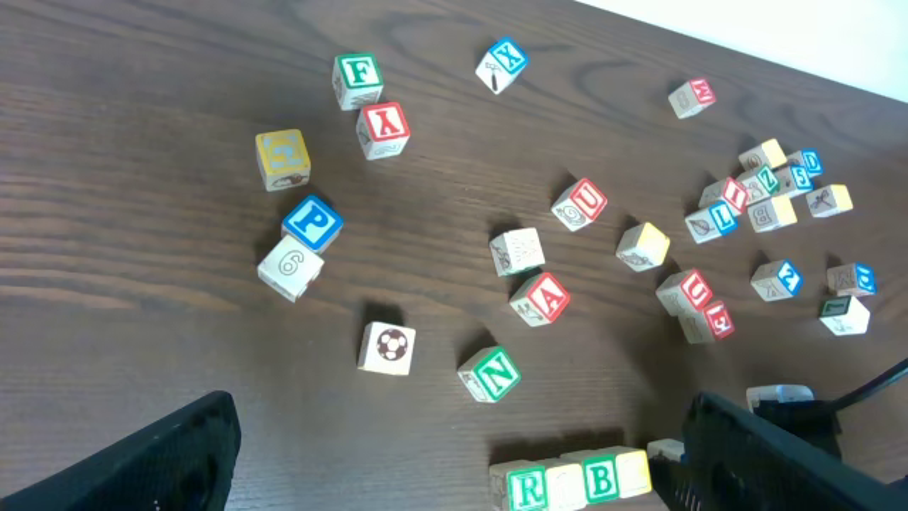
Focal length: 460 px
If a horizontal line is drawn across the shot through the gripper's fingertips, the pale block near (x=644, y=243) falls above it.
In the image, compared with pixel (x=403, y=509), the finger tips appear higher.
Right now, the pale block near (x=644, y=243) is 35.6 cm from the gripper tips.
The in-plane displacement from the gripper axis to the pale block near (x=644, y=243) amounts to 16.6 cm right and 9.7 cm down.
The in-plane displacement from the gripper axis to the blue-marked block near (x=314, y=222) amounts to 9.5 cm left and 4.3 cm down.
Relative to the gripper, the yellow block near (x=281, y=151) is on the left.
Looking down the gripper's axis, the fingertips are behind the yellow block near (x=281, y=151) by 24.0 cm.
